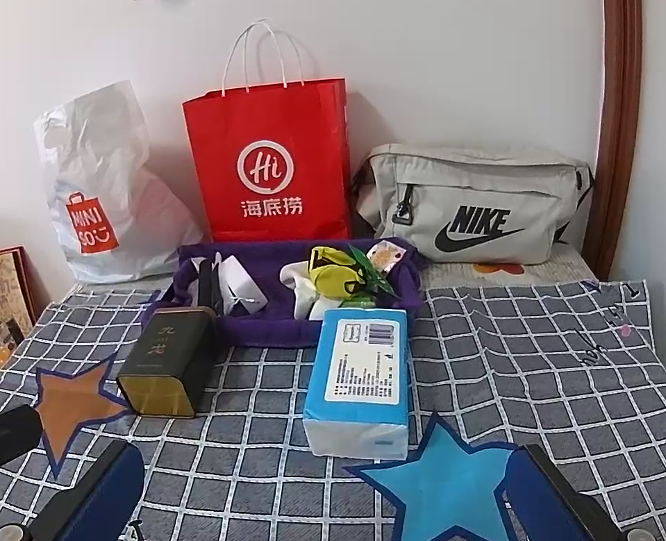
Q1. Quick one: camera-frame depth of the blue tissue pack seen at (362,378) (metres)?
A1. Maybe 0.375 m.

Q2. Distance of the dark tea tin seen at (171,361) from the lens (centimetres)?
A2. Around 40.1 cm.

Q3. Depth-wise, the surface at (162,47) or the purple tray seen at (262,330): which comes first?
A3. The purple tray seen at (262,330) is in front.

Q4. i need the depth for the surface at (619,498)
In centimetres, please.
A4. Looks like 28.0 cm.

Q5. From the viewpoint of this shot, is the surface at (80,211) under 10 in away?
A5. no

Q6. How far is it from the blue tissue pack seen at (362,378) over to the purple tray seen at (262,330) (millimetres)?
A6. 164 mm

